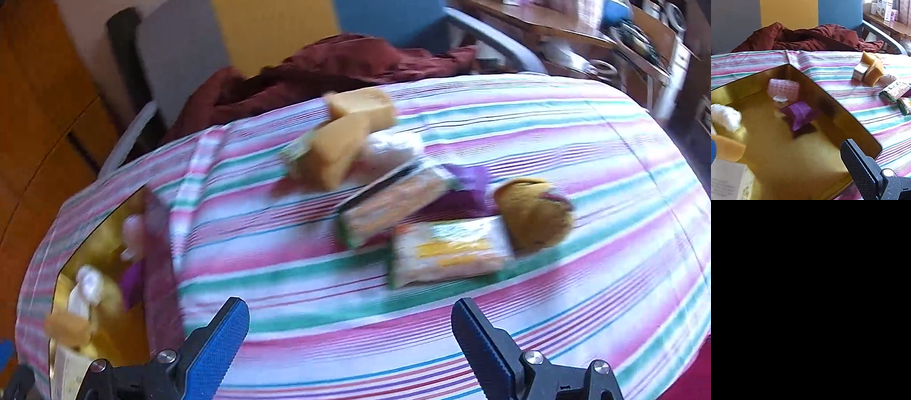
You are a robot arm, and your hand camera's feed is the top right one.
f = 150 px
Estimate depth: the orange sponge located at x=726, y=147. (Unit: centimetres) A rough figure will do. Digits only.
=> 18
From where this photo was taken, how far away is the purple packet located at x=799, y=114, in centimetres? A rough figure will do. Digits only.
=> 27
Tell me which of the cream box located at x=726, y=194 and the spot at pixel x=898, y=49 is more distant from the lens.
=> spot at pixel x=898, y=49
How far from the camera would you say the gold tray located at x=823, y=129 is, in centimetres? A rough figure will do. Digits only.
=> 29
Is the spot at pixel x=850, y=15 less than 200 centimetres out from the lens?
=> Yes
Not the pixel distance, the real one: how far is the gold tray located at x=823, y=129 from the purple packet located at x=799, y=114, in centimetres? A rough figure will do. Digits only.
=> 6
